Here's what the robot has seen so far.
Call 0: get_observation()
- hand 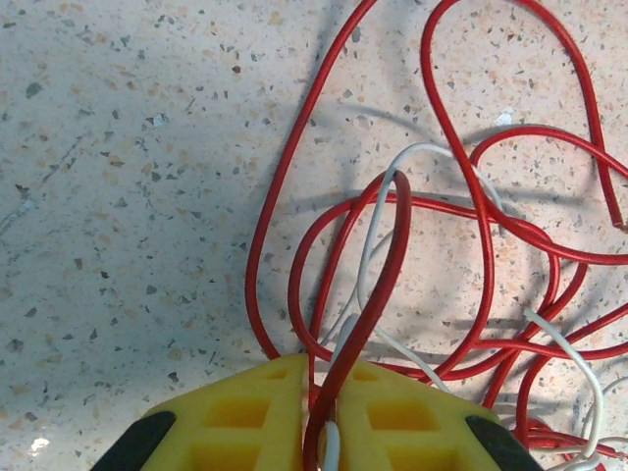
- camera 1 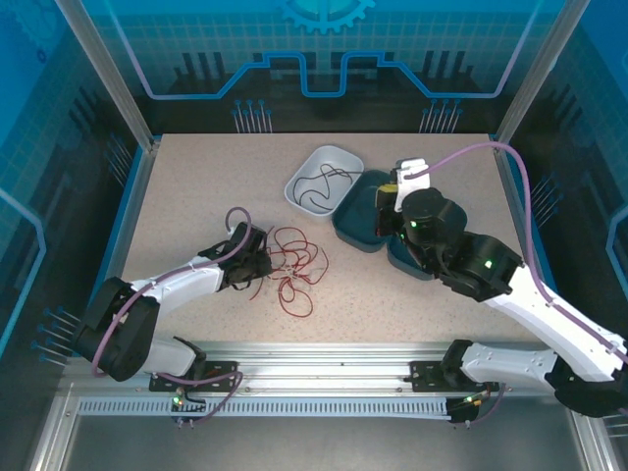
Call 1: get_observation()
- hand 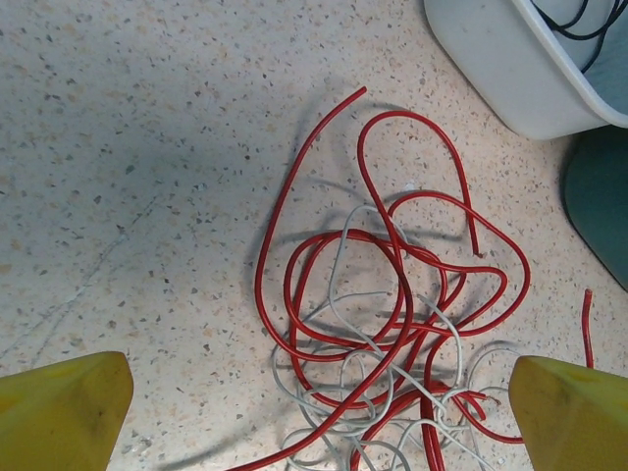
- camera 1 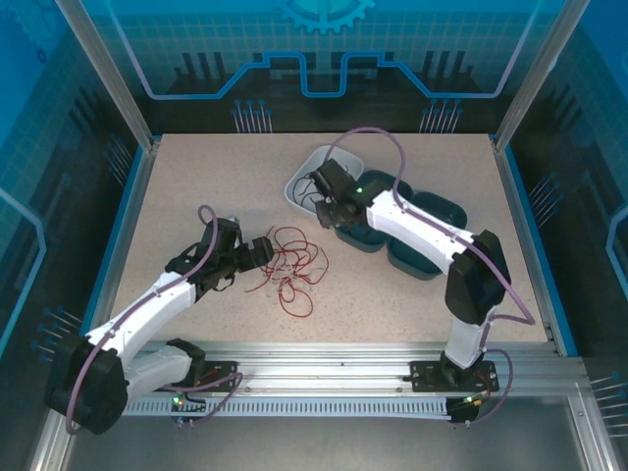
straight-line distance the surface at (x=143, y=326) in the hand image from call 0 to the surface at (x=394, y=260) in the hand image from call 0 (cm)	7.9
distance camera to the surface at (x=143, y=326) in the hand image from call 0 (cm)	10.8
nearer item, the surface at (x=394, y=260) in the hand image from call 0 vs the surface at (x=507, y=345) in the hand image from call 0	surface at (x=394, y=260) in the hand image from call 0
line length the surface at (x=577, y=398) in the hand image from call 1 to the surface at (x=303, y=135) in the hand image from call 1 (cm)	16.6
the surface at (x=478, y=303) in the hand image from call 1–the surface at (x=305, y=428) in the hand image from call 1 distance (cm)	13.0
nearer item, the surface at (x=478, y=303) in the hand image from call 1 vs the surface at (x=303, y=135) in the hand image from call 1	surface at (x=303, y=135) in the hand image from call 1
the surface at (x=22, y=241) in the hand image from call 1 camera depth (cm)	15.1
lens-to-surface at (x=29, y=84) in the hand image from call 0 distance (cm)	10.0
